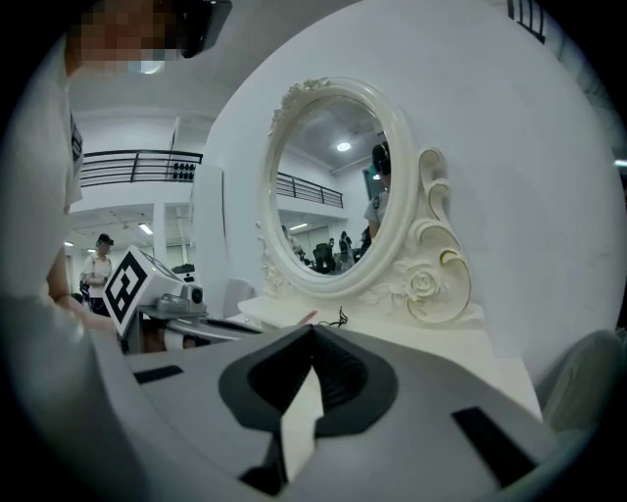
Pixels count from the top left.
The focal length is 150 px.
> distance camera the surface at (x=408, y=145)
About 206 millimeters.
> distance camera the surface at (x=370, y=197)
About 311 millimeters.
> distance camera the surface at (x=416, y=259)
About 236 millimeters.
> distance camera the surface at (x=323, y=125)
About 369 millimeters.
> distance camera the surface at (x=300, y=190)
About 471 millimeters.
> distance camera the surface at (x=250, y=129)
About 718 millimeters.
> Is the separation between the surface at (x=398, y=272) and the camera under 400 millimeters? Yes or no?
Yes.
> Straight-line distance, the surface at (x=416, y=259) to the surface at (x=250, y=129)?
About 1087 millimeters.
